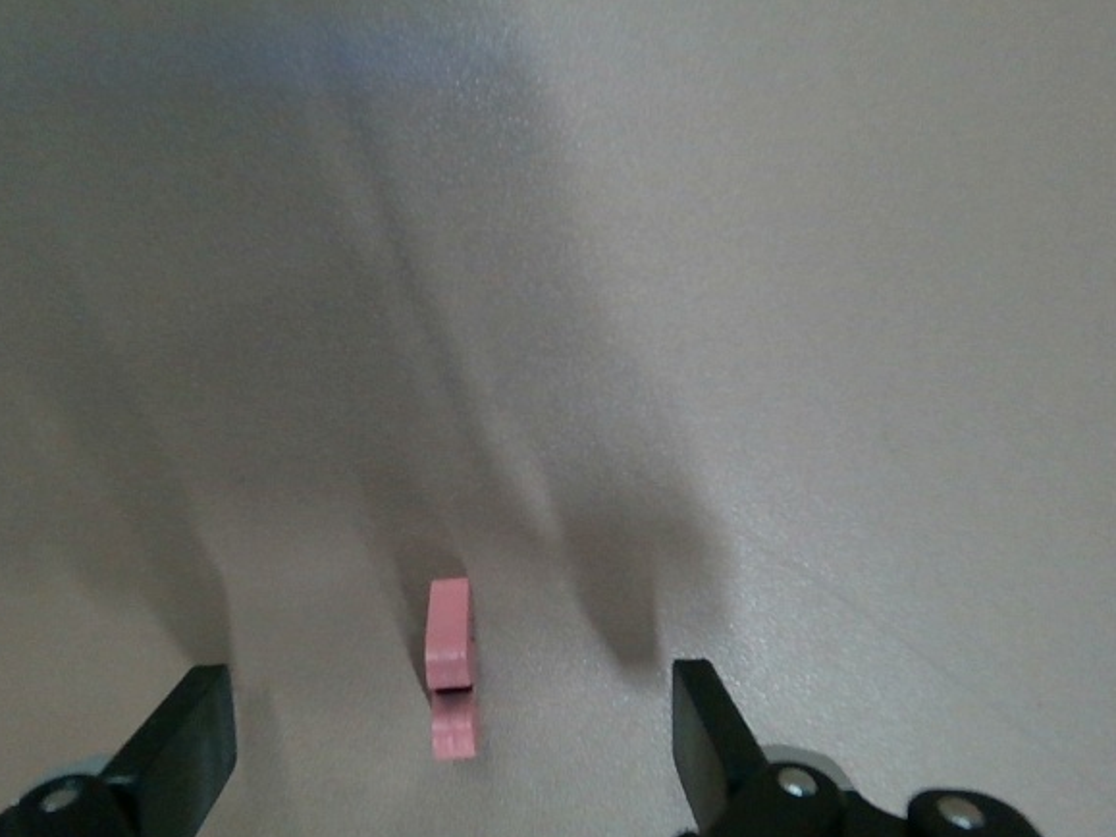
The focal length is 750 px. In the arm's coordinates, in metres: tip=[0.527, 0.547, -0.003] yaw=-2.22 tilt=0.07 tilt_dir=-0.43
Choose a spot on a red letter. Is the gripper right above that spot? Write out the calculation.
Red letter: pixel (450, 668)
Going straight down, the gripper lands at: (454, 672)
Error right in the image ≈ 0.001 m
Error up in the image ≈ 0.010 m
Image right, in the arm's axes = (cos(yaw), sin(yaw)) = (cos(-2.22), sin(-2.22)) = (-0.605, -0.797)
Image up, in the arm's axes = (-sin(yaw), cos(yaw)) = (0.797, -0.605)
Move = error right · image right + error up · image up = 0.001 · (-0.605, -0.797) + 0.010 · (0.797, -0.605) = (0.007, -0.007) m
Goal = tip + move = (0.527, 0.547) + (0.007, -0.007) = (0.534, 0.540) m
Length of the move = √(0.007² + (-0.007)²) = 0.010 m
Lined up (within 0.02 m)? 0.010 < 0.02, so yes
